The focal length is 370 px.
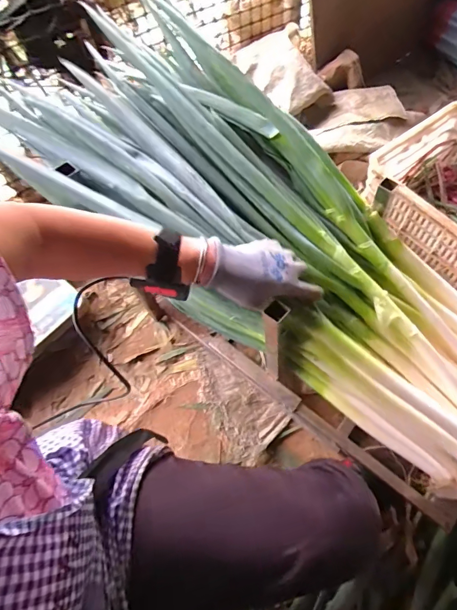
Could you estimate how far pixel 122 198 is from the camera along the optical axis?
1.716 feet

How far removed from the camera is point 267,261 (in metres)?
0.445

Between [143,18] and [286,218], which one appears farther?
[143,18]

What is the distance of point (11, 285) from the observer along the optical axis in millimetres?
318

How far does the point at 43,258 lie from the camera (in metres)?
0.392

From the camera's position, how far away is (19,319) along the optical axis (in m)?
0.323

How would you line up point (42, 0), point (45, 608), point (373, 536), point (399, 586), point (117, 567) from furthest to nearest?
point (42, 0) → point (399, 586) → point (117, 567) → point (373, 536) → point (45, 608)

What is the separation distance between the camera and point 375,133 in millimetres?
965

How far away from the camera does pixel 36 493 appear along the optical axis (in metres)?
0.293

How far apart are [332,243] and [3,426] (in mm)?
426

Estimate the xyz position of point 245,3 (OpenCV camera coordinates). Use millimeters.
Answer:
(58, -844, 983)

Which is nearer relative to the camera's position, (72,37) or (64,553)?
(64,553)

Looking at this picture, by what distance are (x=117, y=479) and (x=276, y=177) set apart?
0.458m

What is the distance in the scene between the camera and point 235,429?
2.656 ft

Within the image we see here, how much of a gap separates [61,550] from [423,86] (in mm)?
1582

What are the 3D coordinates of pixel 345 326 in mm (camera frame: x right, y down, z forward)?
(181, 29, 531)

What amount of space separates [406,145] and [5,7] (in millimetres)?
856

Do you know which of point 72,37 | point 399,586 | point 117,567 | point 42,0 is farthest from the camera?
point 72,37

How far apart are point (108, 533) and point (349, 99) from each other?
46.28 inches

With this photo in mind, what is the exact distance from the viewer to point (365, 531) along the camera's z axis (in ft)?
1.097

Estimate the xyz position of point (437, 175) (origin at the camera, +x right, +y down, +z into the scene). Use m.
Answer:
(0.543, -0.336, 0.847)

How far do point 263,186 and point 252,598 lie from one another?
491 millimetres

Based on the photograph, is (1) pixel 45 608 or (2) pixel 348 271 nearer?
(1) pixel 45 608
